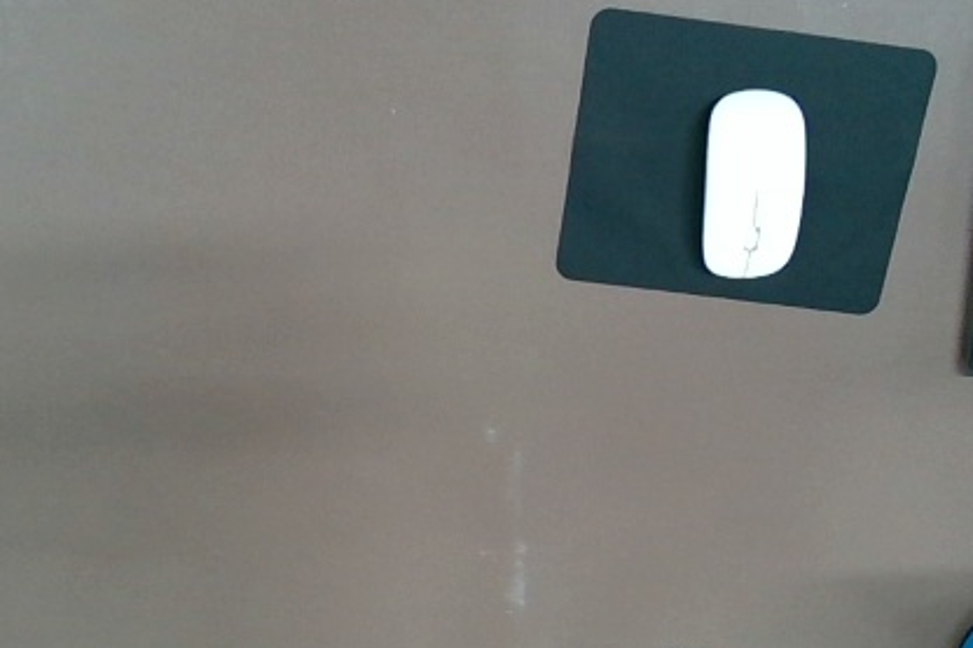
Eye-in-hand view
To grasp the mouse at pixel x=758, y=132, the gripper must open about 5.8cm.
Taking its longest dimension, the mouse at pixel x=758, y=132 measures about 11.1cm.
